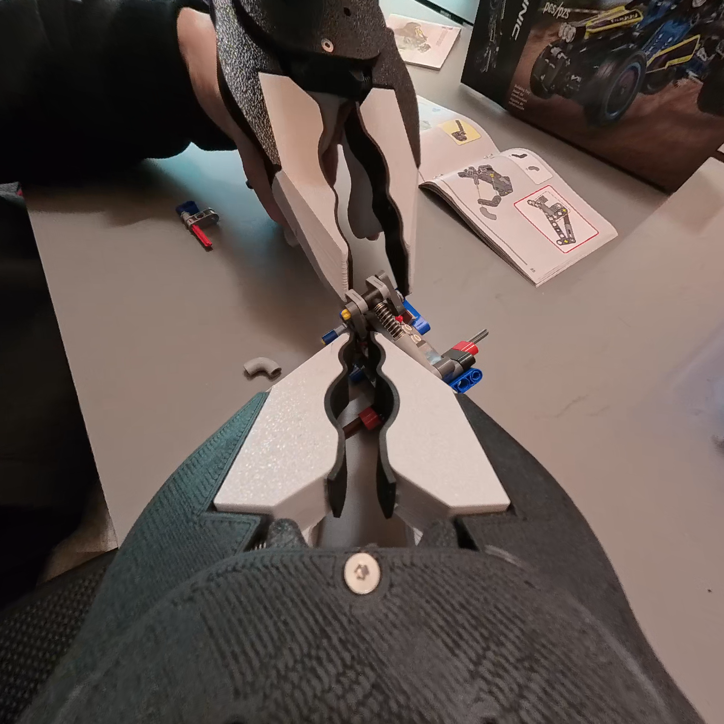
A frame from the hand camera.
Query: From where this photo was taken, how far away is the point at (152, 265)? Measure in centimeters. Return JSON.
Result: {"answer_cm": 21.2}
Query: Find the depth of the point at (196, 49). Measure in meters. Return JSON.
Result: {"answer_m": 0.171}
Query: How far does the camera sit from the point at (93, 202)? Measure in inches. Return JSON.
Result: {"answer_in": 9.4}
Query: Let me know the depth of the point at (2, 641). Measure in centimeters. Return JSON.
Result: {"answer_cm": 14.0}
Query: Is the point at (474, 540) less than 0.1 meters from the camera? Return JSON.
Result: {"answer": true}
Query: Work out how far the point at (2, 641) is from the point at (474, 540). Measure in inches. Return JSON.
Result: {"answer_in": 8.9}
